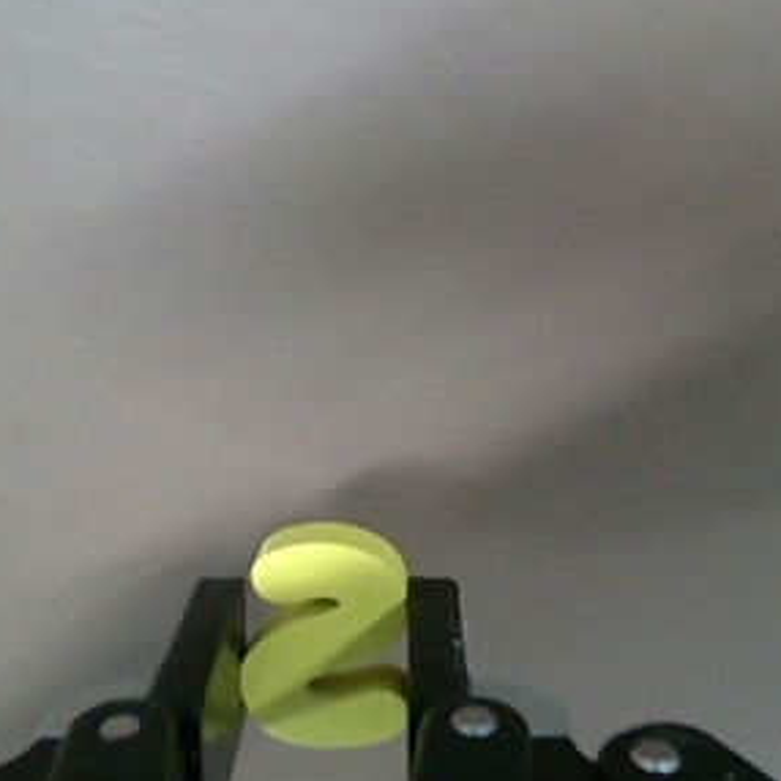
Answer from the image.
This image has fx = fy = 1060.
How wide does the yellow curvy letter located at x=334, y=574 measure? No need to be exact.
2 centimetres
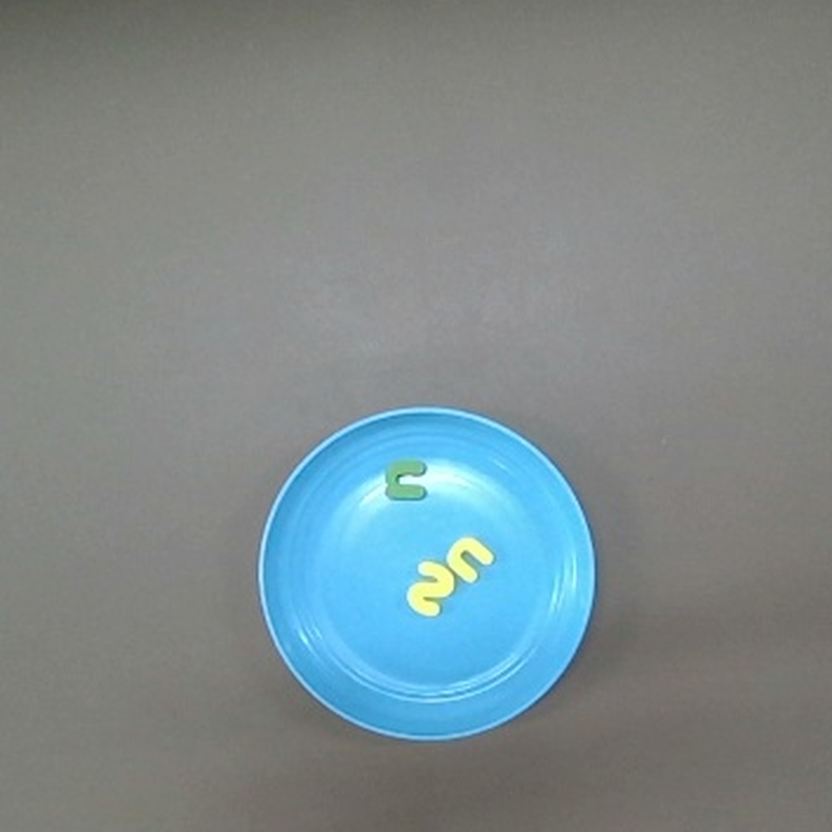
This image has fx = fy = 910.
How wide does the blue plate located at x=450, y=666 measure?
A. 20 centimetres
B. 6 centimetres
C. 11 centimetres
A.
